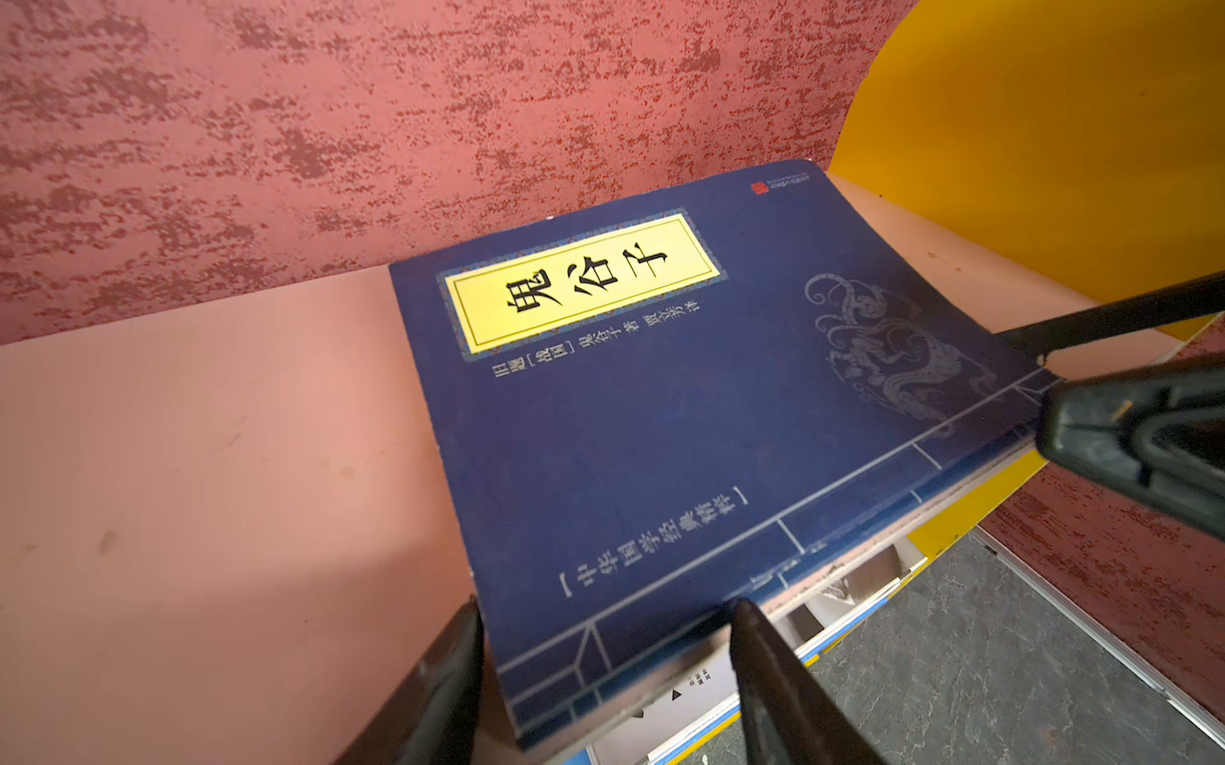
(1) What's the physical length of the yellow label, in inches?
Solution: I'd say 3.5in.
